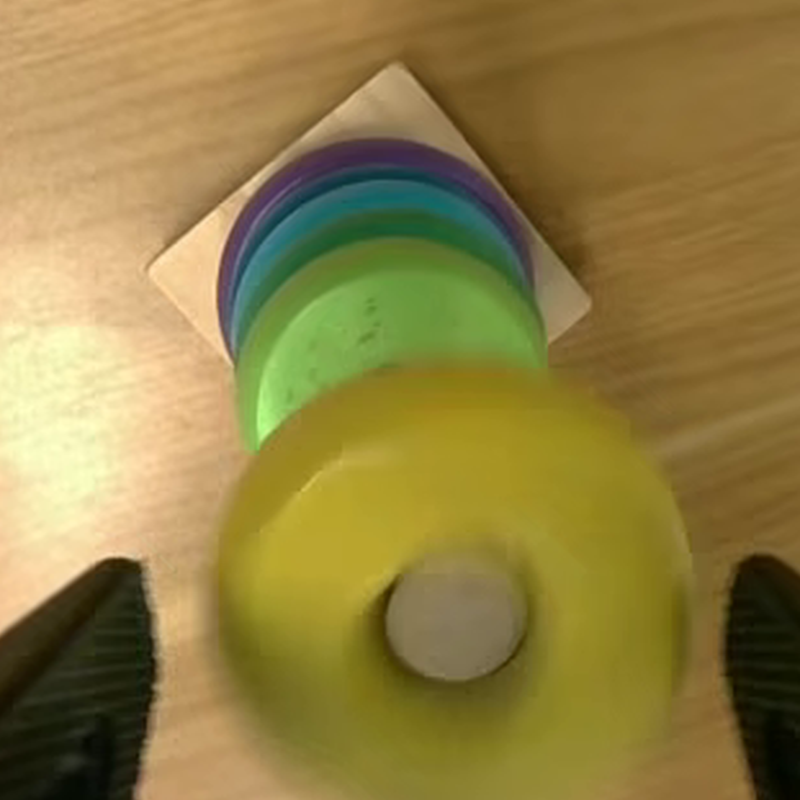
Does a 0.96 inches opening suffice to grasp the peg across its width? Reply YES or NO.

YES

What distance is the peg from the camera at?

3.9 inches

